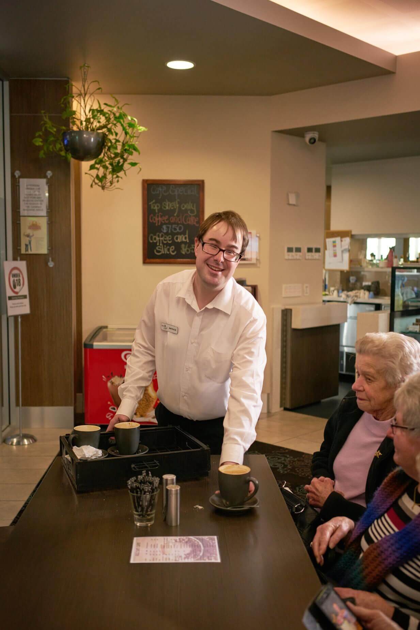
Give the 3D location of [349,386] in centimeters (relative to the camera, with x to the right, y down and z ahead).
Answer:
(169, 87, 746)

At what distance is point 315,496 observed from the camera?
2.12 m

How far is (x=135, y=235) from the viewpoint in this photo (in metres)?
5.66

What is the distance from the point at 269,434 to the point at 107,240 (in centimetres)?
228

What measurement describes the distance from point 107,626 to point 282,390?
16.3ft

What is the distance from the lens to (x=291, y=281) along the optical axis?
613 centimetres

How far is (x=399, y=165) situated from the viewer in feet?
26.4

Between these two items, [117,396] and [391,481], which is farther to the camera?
[117,396]

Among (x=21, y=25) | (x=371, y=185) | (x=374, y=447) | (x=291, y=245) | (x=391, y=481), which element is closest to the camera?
(x=391, y=481)

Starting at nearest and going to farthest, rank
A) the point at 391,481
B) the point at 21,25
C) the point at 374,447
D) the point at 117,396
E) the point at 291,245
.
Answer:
the point at 391,481, the point at 374,447, the point at 21,25, the point at 117,396, the point at 291,245

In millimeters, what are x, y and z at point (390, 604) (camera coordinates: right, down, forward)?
(415, 664, 1408)

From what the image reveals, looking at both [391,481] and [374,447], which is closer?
[391,481]

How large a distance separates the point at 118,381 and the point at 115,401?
6.3 inches

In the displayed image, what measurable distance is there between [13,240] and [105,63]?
1635 mm

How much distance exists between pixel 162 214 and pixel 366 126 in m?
2.02

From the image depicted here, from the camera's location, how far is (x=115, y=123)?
4.85m

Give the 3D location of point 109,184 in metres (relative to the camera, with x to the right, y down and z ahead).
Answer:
(-0.90, -1.17, 5.52)

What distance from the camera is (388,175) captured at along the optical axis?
8.13 m

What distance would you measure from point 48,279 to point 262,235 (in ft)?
6.58

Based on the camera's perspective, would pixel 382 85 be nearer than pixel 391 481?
No

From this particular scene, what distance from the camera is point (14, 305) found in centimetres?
491

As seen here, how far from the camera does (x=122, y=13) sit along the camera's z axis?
3.66 m

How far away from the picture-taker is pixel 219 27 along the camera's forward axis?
390 centimetres
